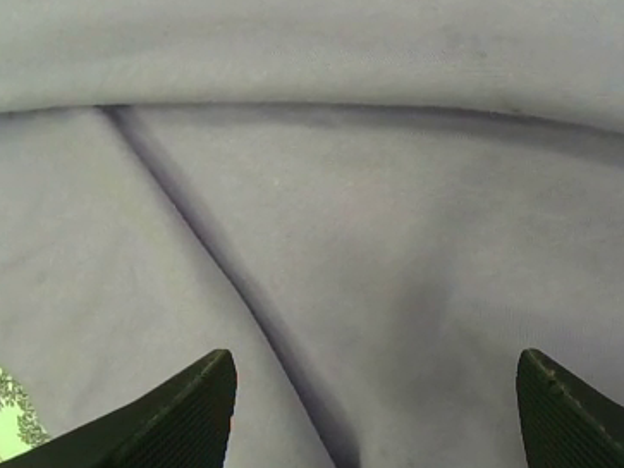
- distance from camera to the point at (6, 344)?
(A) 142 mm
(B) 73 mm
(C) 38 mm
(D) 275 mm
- D
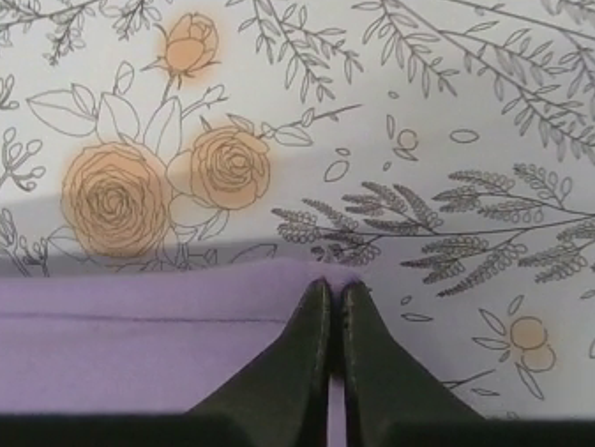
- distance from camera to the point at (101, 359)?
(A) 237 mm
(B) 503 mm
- A
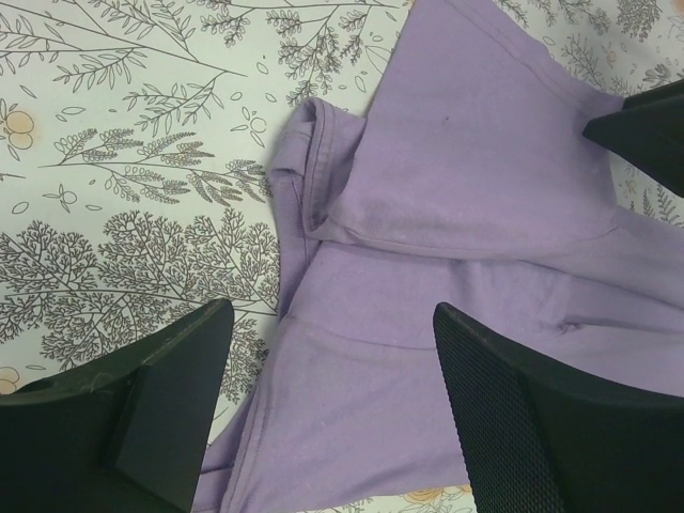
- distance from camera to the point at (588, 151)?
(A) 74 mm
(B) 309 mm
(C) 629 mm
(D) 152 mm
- B
